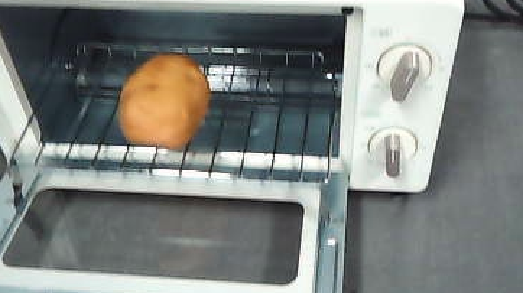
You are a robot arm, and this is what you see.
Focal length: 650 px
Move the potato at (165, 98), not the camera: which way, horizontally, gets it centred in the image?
right

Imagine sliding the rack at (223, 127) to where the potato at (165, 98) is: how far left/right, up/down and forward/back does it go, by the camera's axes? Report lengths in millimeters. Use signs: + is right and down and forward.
-36, -8, -117

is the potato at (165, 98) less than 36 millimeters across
no

